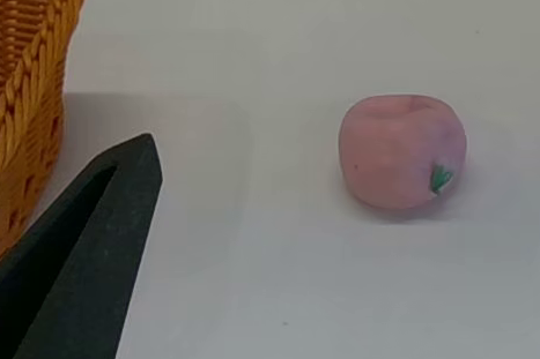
Prompt: If the image were mirrored left to right before planning, on which side, left or right, would the peach appear?
Response: left

Prompt: Where would you grab the peach, its left or right side, to pull it out toward the nearest side edge of the image?
Response: right

